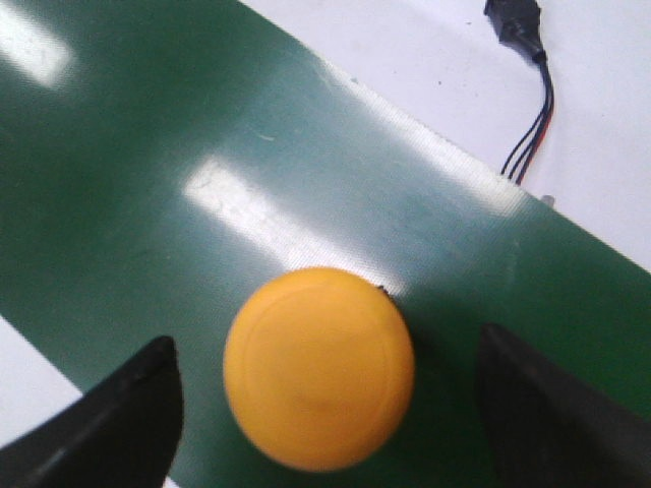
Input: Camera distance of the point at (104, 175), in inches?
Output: 7.5 inches
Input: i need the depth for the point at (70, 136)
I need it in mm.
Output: 196 millimeters
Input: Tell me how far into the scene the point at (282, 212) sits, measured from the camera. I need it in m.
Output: 0.181 meters
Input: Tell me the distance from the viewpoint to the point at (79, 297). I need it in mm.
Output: 184 millimeters
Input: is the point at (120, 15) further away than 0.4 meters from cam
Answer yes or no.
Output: no
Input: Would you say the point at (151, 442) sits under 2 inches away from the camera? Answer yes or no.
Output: no
